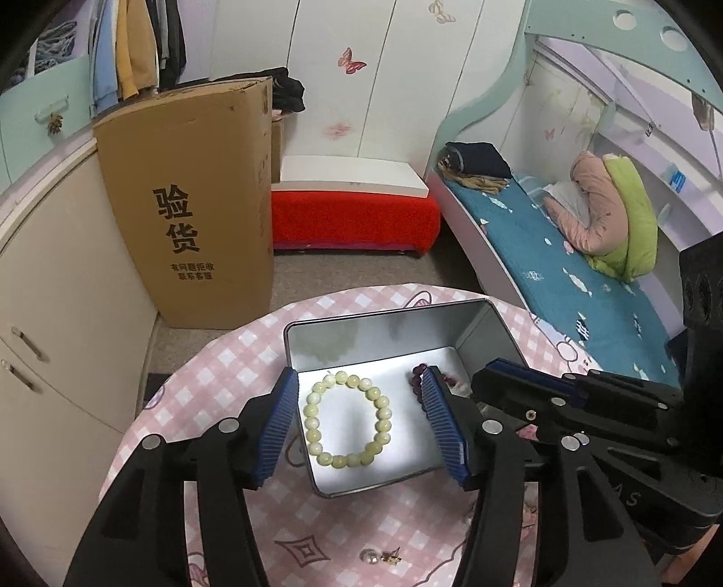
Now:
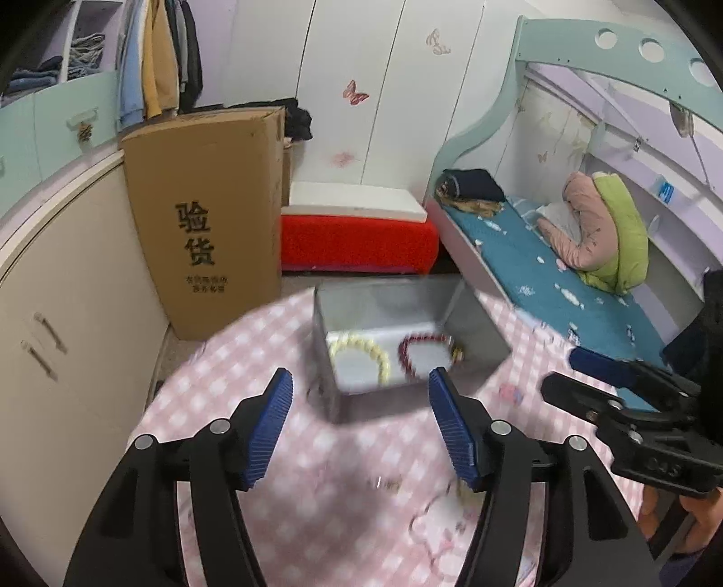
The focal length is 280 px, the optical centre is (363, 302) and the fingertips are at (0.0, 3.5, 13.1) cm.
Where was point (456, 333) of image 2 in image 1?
[471, 365]
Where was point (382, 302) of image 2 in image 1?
[381, 327]
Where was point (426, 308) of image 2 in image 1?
[437, 332]
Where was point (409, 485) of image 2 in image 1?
[409, 554]
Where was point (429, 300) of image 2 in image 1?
[442, 324]
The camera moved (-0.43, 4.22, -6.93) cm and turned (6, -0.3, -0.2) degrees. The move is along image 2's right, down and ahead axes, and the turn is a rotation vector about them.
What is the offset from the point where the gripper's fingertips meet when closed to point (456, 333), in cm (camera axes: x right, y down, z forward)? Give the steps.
Same point in image 1: (471, 365)
Lens distortion: small
Corrected for the turn = (471, 365) rotated by (-6, 0.3, 0.2) degrees = (476, 397)
Disparity in y = 397 - 333 = 64 px
Pixels from centre = 397 - 302 = 95 px
Depth = (focal length * move down - pixels from centre * move ahead) / disparity = (280 * 4.22 - 95 * (-6.93)) / 64 = (1181.6 - (-658.35)) / 64 = 1839.95 / 64 = 28.7 cm
Right of the camera ≈ 10.0 cm
Down from the camera ≈ 3.4 cm
From the fingertips = (right, down, depth) - fingertips = (10.0, 3.4, 28.7) - (0.0, 3.5, 13.1) = (10.0, -0.1, 15.6) cm
Between the fingers? no
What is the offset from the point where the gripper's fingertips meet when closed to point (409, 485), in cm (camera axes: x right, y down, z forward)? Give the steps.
Same point in image 1: (409, 554)
Lens distortion: too large to triangulate
Depth by eye ≈ 17.9 cm
Right of the camera ≈ 3.6 cm
Down from the camera ≈ 14.0 cm
From the fingertips = (right, down, depth) - fingertips = (3.6, 14.0, 17.9) - (0.0, 3.5, 13.1) = (3.6, 10.5, 4.8) cm
Between the fingers? no
